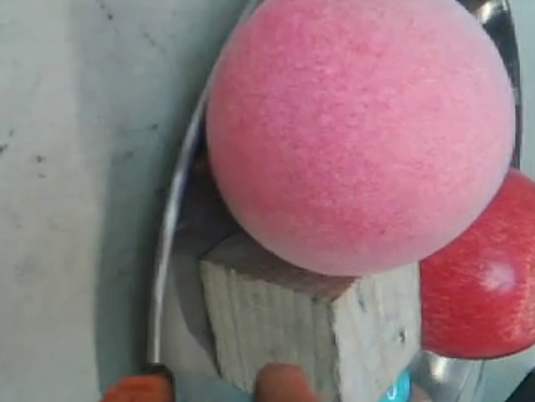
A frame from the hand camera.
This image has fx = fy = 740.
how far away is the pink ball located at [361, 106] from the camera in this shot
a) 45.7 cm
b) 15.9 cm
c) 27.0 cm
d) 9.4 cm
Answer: b)
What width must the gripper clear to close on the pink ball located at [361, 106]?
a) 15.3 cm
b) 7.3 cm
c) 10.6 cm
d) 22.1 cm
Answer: b)
